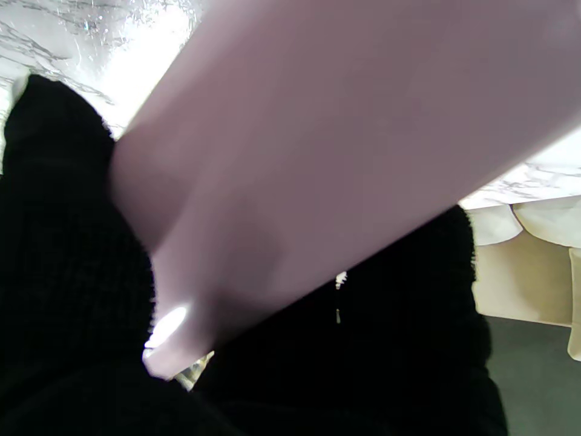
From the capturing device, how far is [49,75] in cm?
30.5

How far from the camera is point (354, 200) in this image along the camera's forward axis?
0.070 metres

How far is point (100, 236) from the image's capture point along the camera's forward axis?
0.057 m

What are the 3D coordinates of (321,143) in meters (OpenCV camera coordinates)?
(0.006, -0.014, 0.065)

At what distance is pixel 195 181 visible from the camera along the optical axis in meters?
0.070

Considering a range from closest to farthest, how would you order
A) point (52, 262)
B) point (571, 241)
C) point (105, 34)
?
point (52, 262), point (105, 34), point (571, 241)

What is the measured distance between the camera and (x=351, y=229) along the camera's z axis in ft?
0.243

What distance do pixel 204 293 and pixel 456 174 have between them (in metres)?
0.062

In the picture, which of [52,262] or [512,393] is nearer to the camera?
[52,262]

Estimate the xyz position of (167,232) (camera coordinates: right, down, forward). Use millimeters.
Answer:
(-28, 3, 74)

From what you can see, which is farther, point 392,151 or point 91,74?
point 91,74

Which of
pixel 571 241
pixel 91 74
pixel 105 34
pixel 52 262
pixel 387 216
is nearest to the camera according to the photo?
pixel 52 262

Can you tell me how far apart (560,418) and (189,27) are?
591mm

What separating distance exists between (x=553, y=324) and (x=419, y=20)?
1.786 feet

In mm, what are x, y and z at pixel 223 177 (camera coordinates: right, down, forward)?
(-14, -8, 69)

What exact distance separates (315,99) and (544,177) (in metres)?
0.346

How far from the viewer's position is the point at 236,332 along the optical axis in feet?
0.283

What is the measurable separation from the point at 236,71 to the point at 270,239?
1.35 inches

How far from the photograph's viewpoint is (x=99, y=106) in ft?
1.126

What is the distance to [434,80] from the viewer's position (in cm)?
5.8

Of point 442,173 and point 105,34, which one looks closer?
point 442,173

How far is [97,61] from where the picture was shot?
27.0 cm

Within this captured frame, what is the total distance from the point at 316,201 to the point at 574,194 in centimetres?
38.7
